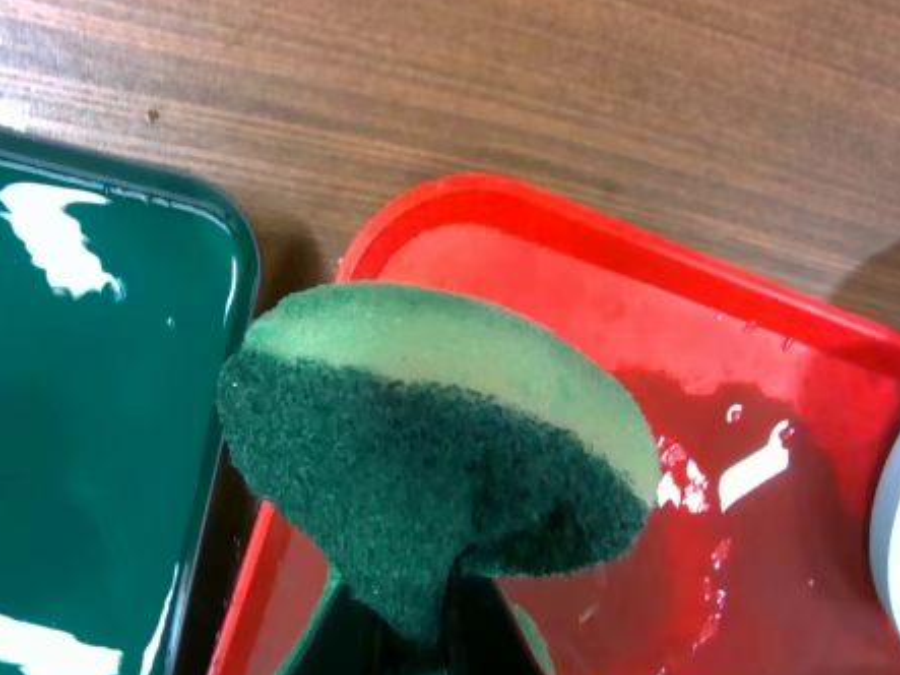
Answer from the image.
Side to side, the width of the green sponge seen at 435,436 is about 0.047 metres.
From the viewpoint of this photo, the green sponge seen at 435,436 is 0.073 metres away.
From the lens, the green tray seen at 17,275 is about 0.205 metres away.
